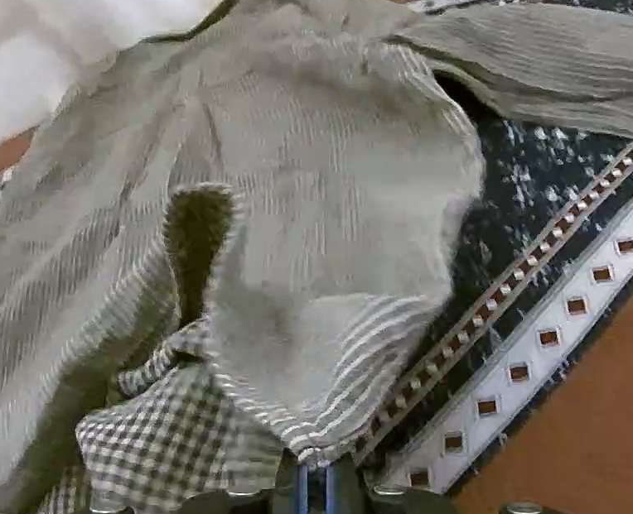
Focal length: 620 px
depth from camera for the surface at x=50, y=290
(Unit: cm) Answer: 39.6 cm
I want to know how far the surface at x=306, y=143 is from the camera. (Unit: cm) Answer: 36.4 cm
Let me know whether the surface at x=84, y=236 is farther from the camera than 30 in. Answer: No
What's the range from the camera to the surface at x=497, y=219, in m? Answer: 0.285 m
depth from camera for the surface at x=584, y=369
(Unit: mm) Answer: 228 mm
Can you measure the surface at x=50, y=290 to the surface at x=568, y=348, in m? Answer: 0.328 m
